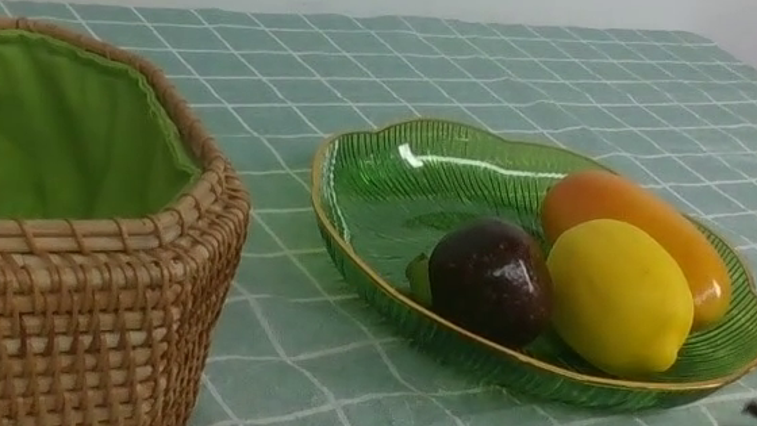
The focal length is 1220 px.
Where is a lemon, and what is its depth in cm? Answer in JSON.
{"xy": [622, 294], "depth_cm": 56.3}
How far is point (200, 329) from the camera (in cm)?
39.9
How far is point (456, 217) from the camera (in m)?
0.67
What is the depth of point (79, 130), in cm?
47.0
